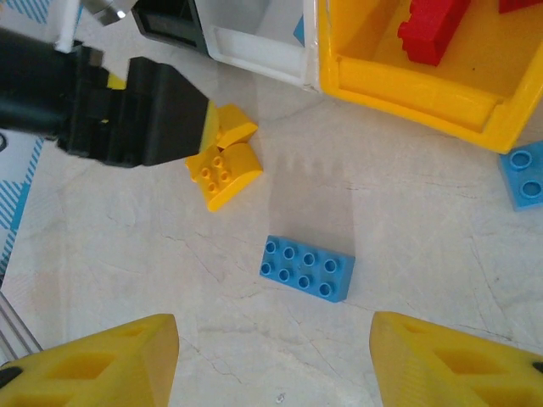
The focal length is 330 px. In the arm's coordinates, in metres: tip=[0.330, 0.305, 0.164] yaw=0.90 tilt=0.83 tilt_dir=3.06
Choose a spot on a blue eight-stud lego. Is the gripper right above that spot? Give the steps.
Blue eight-stud lego: at (307, 268)
Where the gripper would land: (391, 295)
Gap right in the picture ≈ -0.051 m
Gap up in the picture ≈ 0.019 m
Picture right, in the arm's axes = (cos(yaw), sin(yaw)) = (cos(0.90), sin(0.90)) = (0.622, 0.783)
Picture up, in the arm's axes = (-sin(yaw), cos(yaw)) = (-0.783, 0.622)
Move = gap right × picture right + gap up × picture up = -0.051 × (0.622, 0.783) + 0.019 × (-0.783, 0.622) = (-0.047, -0.028) m
Target = tip + move = (0.330, 0.305) + (-0.047, -0.028) = (0.283, 0.277) m
Distance to move = √((-0.047)² + (-0.028)²) = 0.055 m
Lined up (within 0.02 m)? 0.055 ≥ 0.02, so no
